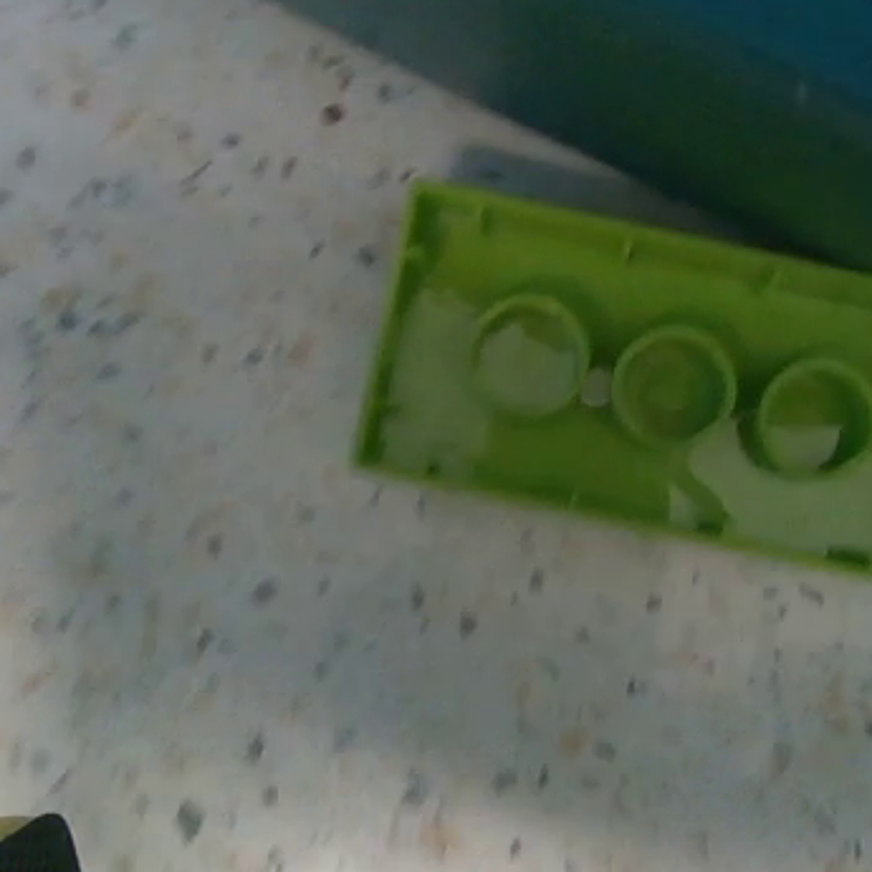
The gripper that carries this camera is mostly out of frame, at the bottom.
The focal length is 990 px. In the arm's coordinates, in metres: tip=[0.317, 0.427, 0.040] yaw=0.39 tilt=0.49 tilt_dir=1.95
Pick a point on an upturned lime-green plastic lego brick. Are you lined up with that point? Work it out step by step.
Upturned lime-green plastic lego brick: pixel (673, 380)
Spot straight below the gripper: (556, 800)
Gap right in the image ≈ 0.013 m
Gap up in the image ≈ 0.048 m
Image right, in the arm's axes = (cos(yaw), sin(yaw)) = (cos(0.39), sin(0.39)) = (0.925, 0.380)
Image up, in the arm's axes = (-sin(yaw), cos(yaw)) = (-0.380, 0.925)
Move = gap right × image right + gap up × image up = 0.013 × (0.925, 0.380) + 0.048 × (-0.380, 0.925) = (-0.006, 0.049) m
New position = tip + move = (0.317, 0.427) + (-0.006, 0.049) = (0.311, 0.476) m
Length of the move = √((-0.006)² + 0.049²) = 0.049 m
Lined up (within 0.02 m)? 0.049 ≥ 0.02, so no
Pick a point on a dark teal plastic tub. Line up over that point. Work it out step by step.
Dark teal plastic tub: pixel (820, 74)
Spot straight below the gripper: (556, 800)
Gap right in the image ≈ 0.014 m
Gap up in the image ≈ 0.055 m
Image right, in the arm's axes = (cos(yaw), sin(yaw)) = (cos(0.39), sin(0.39)) = (0.925, 0.380)
Image up, in the arm's axes = (-sin(yaw), cos(yaw)) = (-0.380, 0.925)
Move = gap right × image right + gap up × image up = 0.014 × (0.925, 0.380) + 0.055 × (-0.380, 0.925) = (-0.008, 0.056) m
New position = tip + move = (0.317, 0.427) + (-0.008, 0.056) = (0.309, 0.483) m
Length of the move = √((-0.008)² + 0.056²) = 0.057 m
Lined up before moving (within 0.02 m)? 0.057 ≥ 0.02, so no
